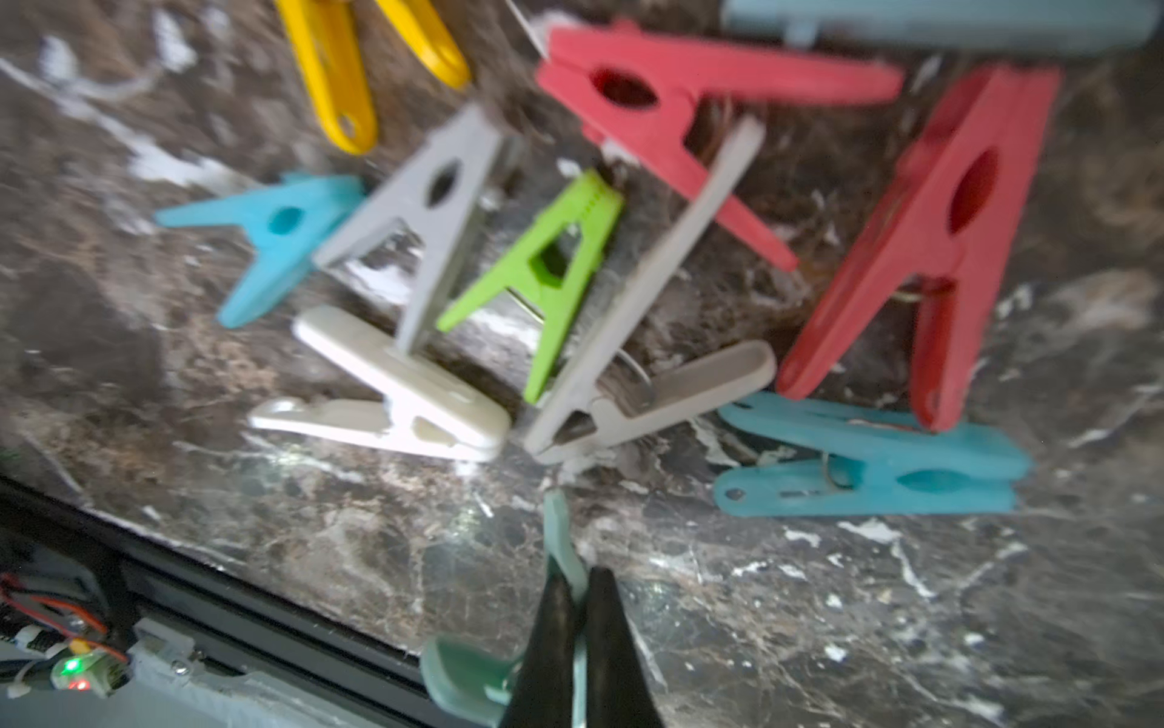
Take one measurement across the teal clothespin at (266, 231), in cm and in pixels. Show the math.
Actual size ≈ 2.5 cm
Edges: (255, 191), (284, 295)
Apparent size = √((284 − 255)² + (295 − 191)²) = 108 px
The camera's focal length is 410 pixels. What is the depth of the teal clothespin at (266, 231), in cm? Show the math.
Distance from the camera = focal length × actual size / apparent size = 410 × 2.5 / 108 = 9.5 cm
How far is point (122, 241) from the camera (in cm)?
12.1
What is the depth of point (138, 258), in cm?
12.2
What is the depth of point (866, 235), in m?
0.074
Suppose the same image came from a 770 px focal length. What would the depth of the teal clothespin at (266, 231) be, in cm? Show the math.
Distance from the camera = focal length × actual size / apparent size = 770 × 2.5 / 108 = 17.8 cm
